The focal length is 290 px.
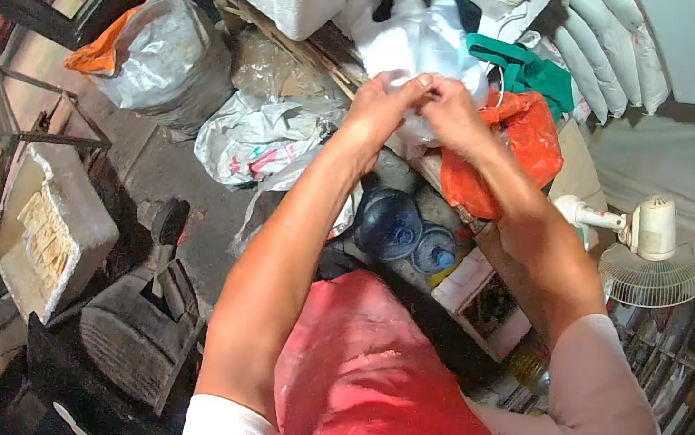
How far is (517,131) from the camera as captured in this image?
1.942 ft

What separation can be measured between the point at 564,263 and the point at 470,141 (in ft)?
0.606

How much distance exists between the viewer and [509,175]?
30.1 centimetres

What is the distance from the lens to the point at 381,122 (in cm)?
28.6

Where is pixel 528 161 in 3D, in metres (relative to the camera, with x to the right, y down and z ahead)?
(0.423, -0.131, 0.584)

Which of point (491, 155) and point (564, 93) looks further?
point (564, 93)

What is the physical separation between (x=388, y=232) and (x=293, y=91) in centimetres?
57.2

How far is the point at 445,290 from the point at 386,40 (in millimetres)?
801

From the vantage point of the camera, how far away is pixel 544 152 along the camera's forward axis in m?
0.537

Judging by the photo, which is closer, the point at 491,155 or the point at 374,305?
the point at 491,155

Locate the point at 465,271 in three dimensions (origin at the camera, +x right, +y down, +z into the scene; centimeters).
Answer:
(39.4, 18.3, 91.2)

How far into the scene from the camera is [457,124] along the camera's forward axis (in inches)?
12.42

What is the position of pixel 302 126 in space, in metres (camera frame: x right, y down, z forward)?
(-0.142, -0.276, 0.863)

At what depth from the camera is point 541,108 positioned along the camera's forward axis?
0.498 metres

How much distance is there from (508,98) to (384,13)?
0.956ft

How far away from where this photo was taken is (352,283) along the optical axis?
772 millimetres

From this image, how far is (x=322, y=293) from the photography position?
2.545 feet

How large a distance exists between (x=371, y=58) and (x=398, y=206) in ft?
1.883

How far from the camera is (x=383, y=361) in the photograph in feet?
1.288

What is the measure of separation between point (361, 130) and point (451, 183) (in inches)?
14.73
